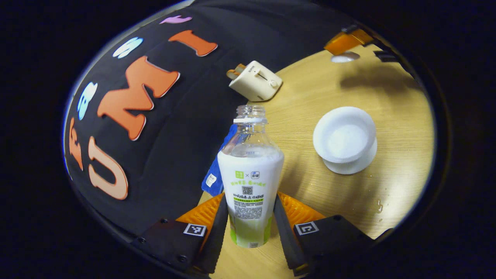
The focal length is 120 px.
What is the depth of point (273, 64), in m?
0.716
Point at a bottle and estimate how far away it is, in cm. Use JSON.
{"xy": [250, 157], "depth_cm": 8.7}
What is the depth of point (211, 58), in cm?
52.6
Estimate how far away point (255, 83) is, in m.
0.429
